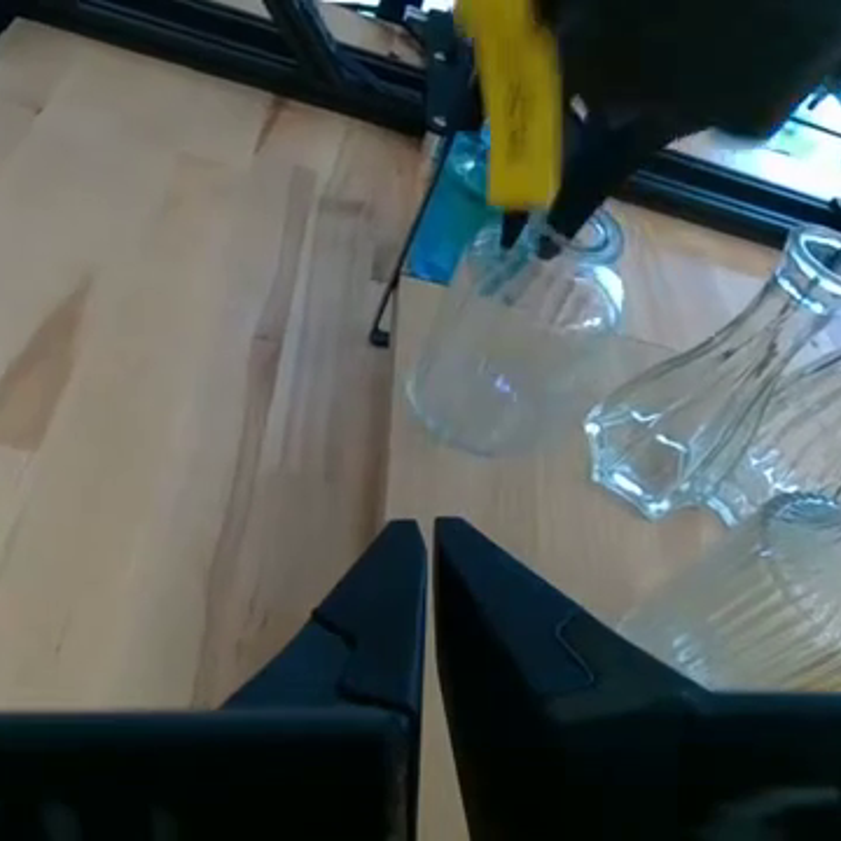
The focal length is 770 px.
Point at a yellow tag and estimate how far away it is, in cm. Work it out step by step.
Position in the image: (515, 54)
Endpoints: (483, 107), (562, 94)
Apparent span = √((562 − 483)² + (107 − 94)²) = 80 px
True span ≈ 2.1 cm
Depth = focal length × true span ÷ apparent span = 770 × 2.1 ÷ 80 = 20.2 cm
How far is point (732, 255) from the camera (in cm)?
60.6
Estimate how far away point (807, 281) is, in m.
0.264
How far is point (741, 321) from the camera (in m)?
0.298
